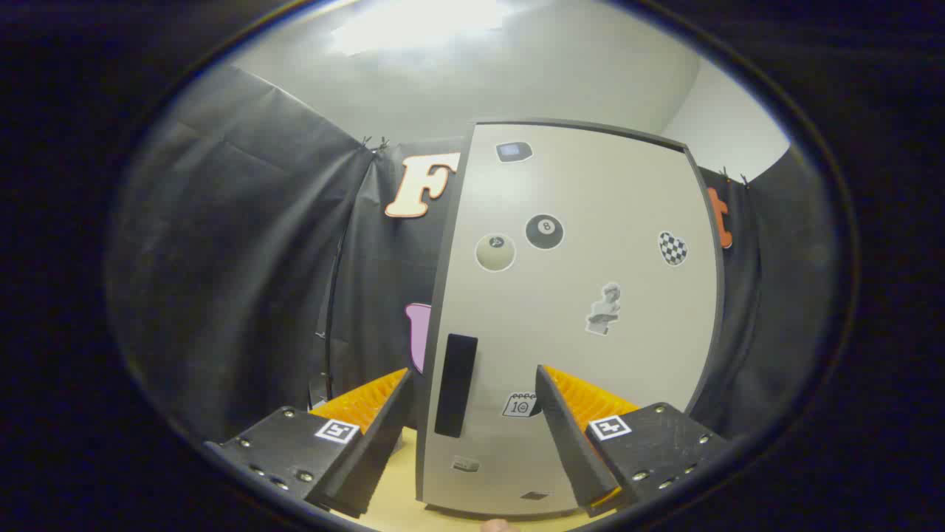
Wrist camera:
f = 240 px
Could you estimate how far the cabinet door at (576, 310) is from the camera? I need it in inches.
approximately 8.9 in

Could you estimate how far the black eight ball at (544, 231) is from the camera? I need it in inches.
approximately 9.7 in

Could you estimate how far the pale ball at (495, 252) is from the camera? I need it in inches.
approximately 10.0 in

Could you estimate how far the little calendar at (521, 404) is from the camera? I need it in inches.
approximately 8.5 in

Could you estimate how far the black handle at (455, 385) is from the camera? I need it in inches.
approximately 9.0 in

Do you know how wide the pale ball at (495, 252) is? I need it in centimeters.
approximately 4.2 cm

